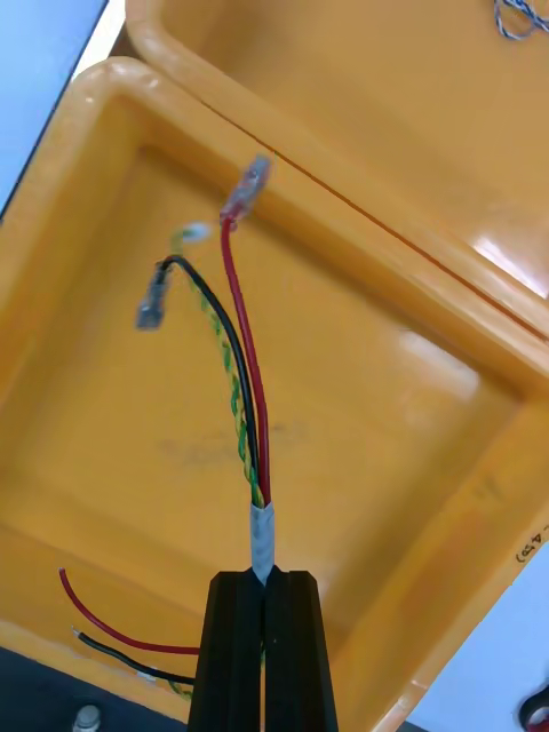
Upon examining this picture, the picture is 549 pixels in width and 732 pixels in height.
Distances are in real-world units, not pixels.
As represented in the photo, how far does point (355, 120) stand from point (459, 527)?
273 mm

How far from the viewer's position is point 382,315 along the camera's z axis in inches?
11.58

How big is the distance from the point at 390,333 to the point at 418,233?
88 mm

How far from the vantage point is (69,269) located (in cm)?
26.9

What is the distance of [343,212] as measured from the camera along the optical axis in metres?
0.217

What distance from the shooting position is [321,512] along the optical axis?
323 mm

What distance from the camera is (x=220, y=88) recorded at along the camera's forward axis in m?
0.200

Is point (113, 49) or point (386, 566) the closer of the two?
point (113, 49)

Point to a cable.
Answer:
(243, 365)

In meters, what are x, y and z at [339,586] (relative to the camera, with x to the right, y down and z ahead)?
(0.056, 0.165, 0.337)

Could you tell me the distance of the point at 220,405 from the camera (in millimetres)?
300

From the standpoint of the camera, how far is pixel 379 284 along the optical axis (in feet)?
0.864

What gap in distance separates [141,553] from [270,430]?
12.8 cm

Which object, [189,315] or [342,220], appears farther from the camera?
[189,315]

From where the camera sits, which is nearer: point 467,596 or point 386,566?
point 467,596

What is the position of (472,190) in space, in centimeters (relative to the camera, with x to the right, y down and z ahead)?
(13.0, -11.0, 28.0)

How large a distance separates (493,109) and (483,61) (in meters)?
0.027

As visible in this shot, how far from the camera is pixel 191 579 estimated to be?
0.326 meters
